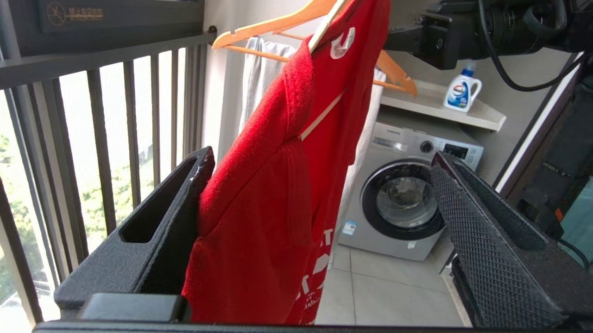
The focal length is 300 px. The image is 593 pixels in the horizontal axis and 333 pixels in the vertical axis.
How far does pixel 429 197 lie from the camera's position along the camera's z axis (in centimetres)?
157.6

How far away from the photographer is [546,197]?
1.694ft

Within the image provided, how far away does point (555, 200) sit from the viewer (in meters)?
0.51

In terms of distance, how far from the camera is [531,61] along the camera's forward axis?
1.38m

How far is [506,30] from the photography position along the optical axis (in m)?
0.33

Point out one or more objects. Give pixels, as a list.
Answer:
- washing machine (402, 203)

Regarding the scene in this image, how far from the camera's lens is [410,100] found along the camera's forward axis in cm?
145.7
